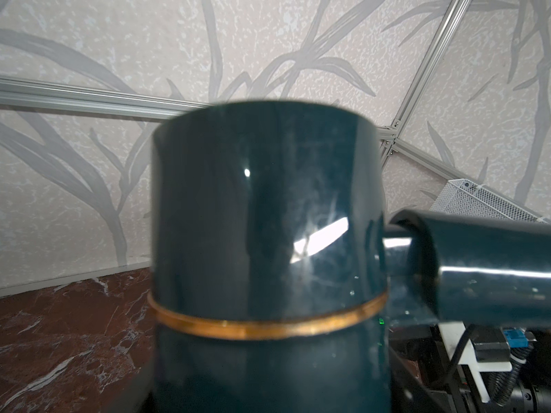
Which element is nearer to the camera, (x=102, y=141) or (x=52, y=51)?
(x=52, y=51)

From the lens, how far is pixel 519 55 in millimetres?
526

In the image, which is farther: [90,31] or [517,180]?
[517,180]

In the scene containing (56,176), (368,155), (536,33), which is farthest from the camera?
(536,33)

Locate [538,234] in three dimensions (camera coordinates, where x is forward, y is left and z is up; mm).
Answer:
(68, -80, -8)

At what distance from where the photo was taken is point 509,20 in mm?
536

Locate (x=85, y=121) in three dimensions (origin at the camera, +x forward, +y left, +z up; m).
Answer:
(0.415, 0.335, 0.141)

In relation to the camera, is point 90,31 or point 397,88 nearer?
point 90,31

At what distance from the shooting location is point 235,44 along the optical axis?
17.80 inches

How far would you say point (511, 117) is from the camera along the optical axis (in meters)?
0.548

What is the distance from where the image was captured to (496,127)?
1.877ft

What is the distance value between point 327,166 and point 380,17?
27.19 inches

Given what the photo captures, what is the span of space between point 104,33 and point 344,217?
492 millimetres

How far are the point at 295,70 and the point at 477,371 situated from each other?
56.1 centimetres

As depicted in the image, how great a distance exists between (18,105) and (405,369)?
0.518m

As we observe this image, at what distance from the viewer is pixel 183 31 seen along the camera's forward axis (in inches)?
15.95

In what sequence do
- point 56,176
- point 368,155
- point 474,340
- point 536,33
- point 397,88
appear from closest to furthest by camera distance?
point 368,155
point 474,340
point 56,176
point 536,33
point 397,88

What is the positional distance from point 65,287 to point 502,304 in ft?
2.349

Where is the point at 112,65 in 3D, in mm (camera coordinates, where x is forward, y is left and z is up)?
(390, 271, 220)

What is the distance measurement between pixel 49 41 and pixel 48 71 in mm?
40

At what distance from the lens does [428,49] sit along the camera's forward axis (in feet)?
2.163

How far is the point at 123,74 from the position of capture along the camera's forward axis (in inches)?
15.82

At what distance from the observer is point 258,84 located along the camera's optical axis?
0.513m
